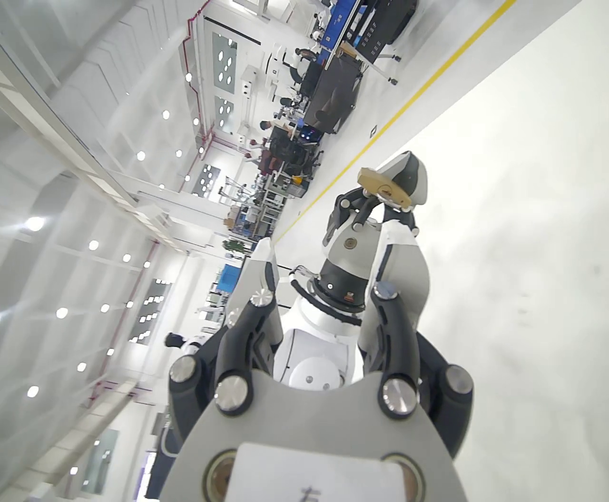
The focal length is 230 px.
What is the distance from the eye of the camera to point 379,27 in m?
2.060

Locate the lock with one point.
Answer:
[382, 187]

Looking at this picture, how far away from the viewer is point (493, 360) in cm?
23.3

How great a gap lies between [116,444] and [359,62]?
8.941 metres

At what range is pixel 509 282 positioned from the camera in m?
0.244

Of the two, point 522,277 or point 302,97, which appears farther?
point 302,97

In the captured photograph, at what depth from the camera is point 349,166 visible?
2.919 m

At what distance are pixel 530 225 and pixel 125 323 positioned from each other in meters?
7.113

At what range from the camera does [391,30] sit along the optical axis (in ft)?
6.714

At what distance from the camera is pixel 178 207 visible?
181.27 inches

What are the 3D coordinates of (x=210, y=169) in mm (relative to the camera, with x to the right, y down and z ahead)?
(-2501, -1812, 5951)

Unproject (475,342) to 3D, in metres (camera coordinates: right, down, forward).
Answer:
(0.201, 0.124, 0.258)

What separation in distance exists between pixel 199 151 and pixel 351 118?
4.222 meters

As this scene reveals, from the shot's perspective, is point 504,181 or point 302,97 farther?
point 302,97

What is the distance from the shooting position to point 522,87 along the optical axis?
0.290 meters

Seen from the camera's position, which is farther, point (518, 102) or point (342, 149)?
point (342, 149)

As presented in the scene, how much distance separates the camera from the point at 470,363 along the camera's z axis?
255 mm

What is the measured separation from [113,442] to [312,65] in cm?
832.0
